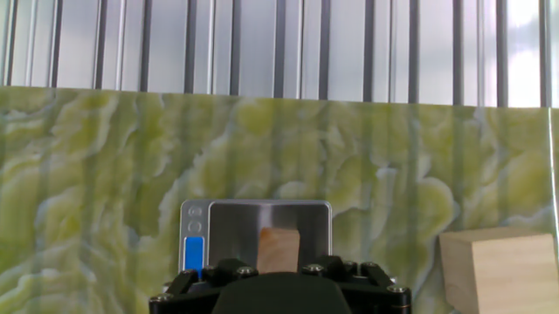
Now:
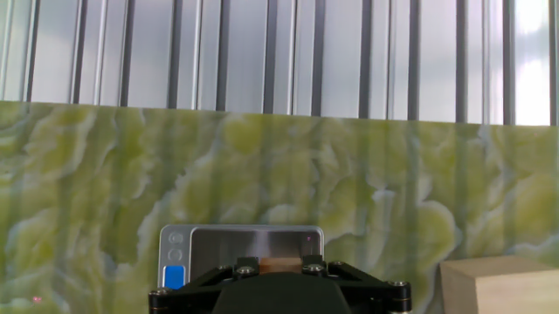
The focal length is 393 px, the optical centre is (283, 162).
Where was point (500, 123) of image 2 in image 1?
[494, 105]
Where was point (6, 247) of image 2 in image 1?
[35, 222]
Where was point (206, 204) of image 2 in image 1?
[222, 181]
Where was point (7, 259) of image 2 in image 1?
[35, 234]
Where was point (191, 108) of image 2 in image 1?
[207, 93]
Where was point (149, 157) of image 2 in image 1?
[169, 138]
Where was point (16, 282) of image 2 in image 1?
[44, 255]
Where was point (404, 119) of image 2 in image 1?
[405, 102]
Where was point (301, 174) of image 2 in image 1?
[310, 153]
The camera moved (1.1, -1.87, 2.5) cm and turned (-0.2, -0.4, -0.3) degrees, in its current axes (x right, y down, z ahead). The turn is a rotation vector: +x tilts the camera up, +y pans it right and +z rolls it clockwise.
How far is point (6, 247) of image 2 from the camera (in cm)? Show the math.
Match in image 1: (35, 222)
Lens distortion: small
Corrected for the turn = (35, 222) rotated by (0.2, 0.4, 0.3) degrees = (39, 219)
Shift in x = 39 − 6 = 33 px
Pixels from centre = 39 − 283 = -244 px
Depth = (focal length × move right − pixels from centre × move ahead) ÷ shift = (393 × 1.1 − (-244) × 2.5) ÷ 33 = (432.3 − (-610)) ÷ 33 = 1042.3 ÷ 33 = 31.6 cm
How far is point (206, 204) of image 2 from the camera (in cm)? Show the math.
Match in image 1: (222, 181)
Lens distortion: small
Corrected for the turn = (222, 181) rotated by (0.2, 0.4, 0.3) degrees = (225, 179)
Shift in y = 179 − 204 = -25 px
Pixels from centre = 179 − 162 = 17 px
Depth = (focal length × move down − pixels from centre × move ahead) ÷ shift = (393 × (-1.87) − 17 × 2.5) ÷ (-25) = (-734.91 − 42.5) ÷ (-25) = -777.41 ÷ (-25) = 31.1 cm
